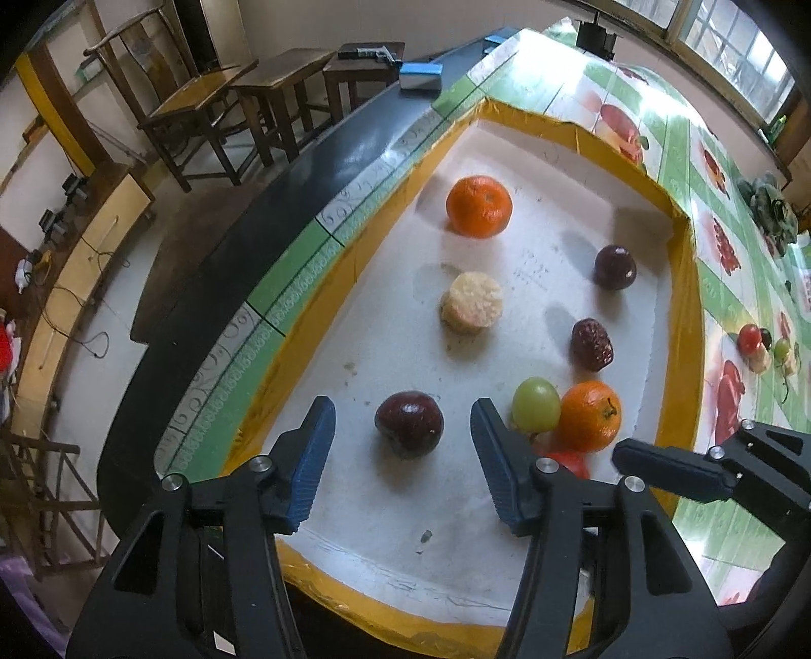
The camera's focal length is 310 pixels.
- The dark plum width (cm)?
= 2.6
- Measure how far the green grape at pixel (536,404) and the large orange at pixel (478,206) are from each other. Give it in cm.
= 10.1
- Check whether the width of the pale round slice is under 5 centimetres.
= Yes.
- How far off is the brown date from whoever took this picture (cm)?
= 14.4
